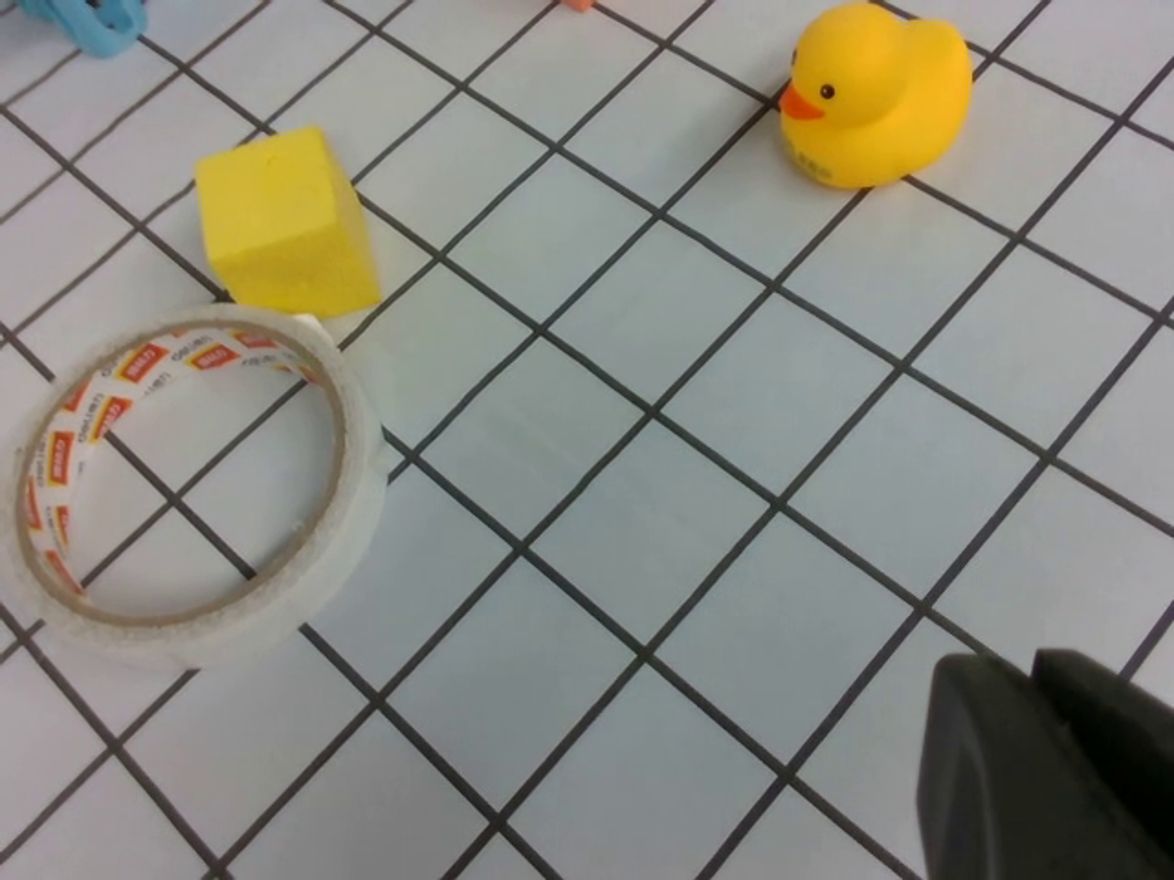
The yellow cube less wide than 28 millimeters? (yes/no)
no
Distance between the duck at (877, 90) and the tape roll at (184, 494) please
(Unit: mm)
approx. 196 millimeters
